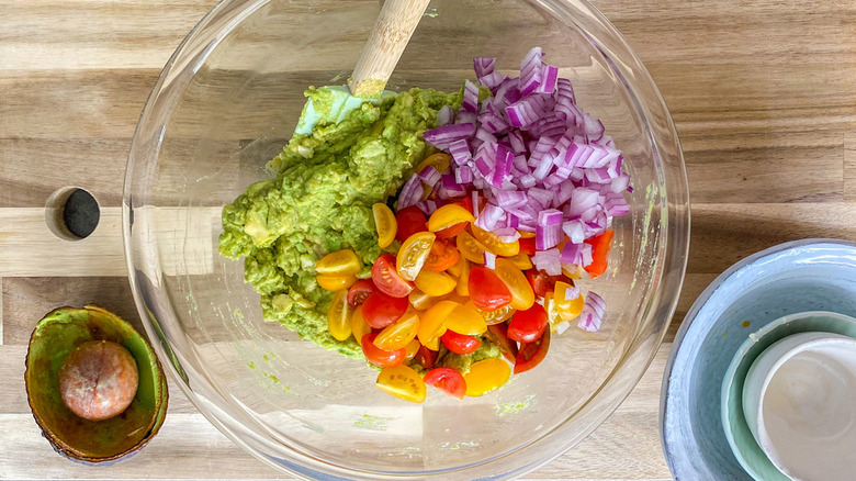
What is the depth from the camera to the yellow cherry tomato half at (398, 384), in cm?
31.0
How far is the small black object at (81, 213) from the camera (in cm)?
37.7
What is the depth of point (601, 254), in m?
0.308
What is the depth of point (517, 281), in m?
0.300
